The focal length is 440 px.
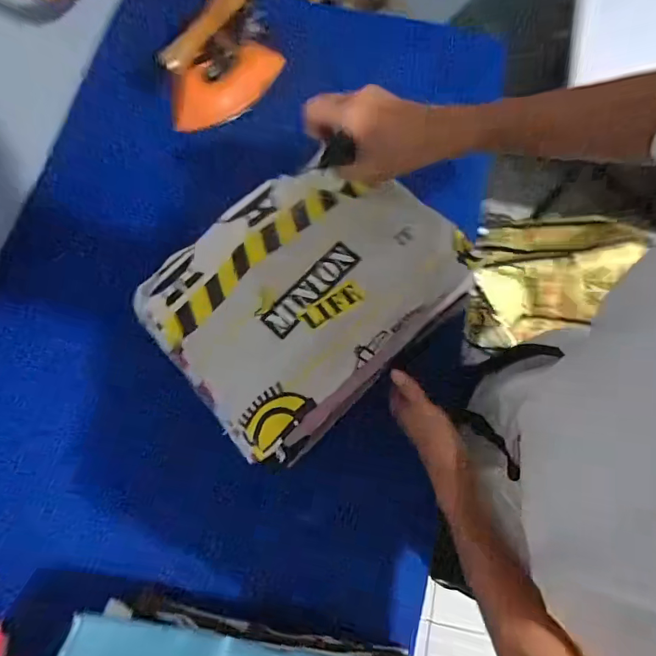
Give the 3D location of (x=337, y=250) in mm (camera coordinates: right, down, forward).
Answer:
(11, -87, 492)

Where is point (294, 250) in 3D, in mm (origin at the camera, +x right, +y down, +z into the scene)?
(-38, -86, 486)

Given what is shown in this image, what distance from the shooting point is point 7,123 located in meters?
0.596

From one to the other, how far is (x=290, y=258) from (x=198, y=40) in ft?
1.300

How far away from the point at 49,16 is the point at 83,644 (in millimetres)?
752

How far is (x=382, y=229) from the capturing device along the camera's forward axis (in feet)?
1.666

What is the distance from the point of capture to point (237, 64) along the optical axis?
0.687m

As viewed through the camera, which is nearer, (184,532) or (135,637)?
(135,637)

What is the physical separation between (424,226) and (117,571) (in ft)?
1.818

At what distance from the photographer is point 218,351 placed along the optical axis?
1.605 ft

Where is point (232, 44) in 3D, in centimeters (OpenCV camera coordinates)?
(-14.5, -43.0, 66.3)

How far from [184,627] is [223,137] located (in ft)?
2.226

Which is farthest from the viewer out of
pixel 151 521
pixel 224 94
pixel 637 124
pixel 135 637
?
pixel 224 94

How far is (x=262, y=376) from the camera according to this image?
500 mm

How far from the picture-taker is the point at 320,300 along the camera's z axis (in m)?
0.467

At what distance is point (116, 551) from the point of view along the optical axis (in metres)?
0.543

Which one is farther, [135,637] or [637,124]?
[135,637]

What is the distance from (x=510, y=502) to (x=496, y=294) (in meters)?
0.672

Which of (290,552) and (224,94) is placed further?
(224,94)

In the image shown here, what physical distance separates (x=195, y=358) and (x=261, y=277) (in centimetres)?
11.5

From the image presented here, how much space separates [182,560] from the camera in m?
0.556

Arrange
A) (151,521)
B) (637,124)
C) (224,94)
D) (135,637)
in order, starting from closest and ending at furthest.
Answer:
(637,124), (135,637), (151,521), (224,94)

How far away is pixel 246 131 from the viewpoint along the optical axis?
72.9 centimetres
